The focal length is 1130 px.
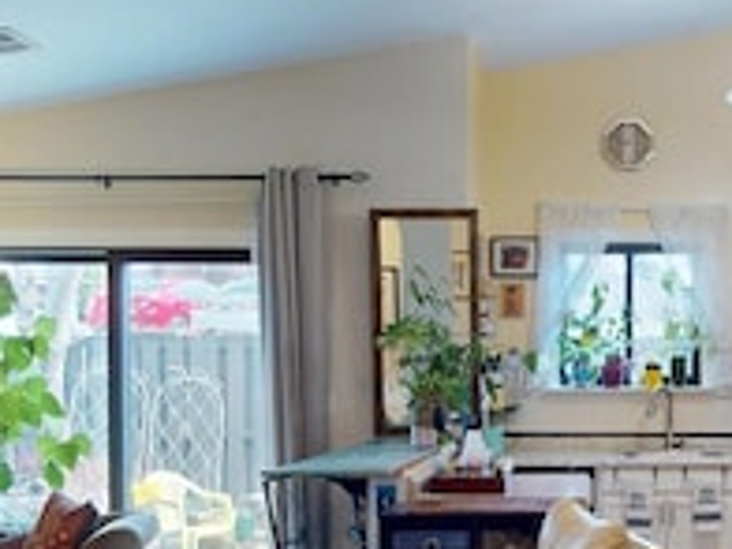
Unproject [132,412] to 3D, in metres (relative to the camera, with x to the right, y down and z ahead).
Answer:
(-1.19, 0.75, 6.50)

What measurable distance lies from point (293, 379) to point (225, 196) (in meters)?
1.06

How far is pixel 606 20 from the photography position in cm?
616

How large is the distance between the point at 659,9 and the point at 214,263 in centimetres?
275

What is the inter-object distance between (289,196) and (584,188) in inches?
68.3

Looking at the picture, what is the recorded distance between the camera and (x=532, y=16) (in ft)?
19.5

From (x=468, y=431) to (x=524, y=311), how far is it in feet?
4.57

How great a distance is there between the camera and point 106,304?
6.60 metres

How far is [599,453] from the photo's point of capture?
6417mm

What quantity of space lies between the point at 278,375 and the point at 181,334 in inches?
27.2

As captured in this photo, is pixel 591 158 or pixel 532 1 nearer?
pixel 532 1

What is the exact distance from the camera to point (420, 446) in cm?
571

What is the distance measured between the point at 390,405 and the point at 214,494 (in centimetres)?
107

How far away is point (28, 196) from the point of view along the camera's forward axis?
6635 millimetres

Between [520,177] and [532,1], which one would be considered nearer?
[532,1]

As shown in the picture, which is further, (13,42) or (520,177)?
(520,177)

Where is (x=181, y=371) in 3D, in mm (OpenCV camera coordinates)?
(-935, 534, 6467)

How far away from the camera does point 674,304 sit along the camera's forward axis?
6596mm

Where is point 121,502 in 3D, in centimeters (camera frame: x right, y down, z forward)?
(-125, 123, 647)

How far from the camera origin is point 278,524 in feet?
18.6

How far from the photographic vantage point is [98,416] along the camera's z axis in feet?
21.5
